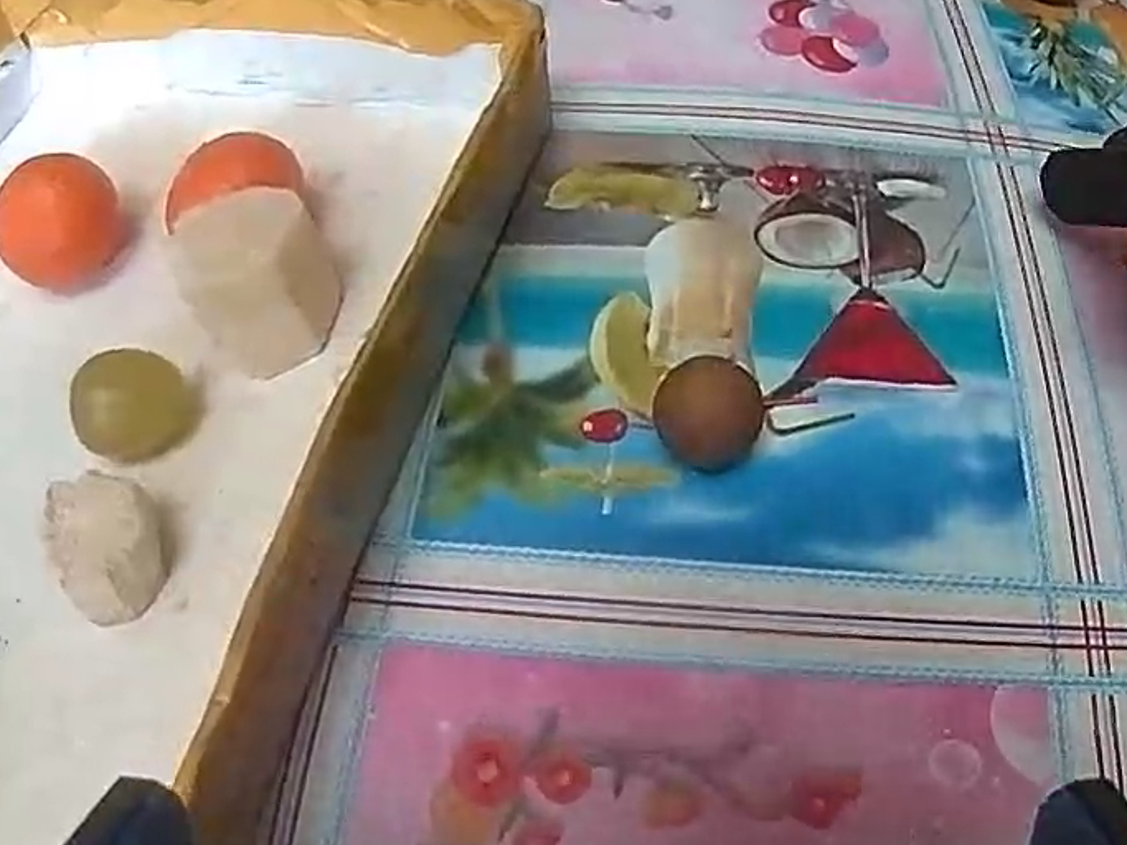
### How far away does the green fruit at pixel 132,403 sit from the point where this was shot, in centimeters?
about 19.2cm

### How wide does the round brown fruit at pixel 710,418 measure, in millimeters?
about 22mm

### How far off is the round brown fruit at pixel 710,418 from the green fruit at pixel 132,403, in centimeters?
about 11.7cm

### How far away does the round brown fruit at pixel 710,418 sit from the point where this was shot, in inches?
about 7.4in

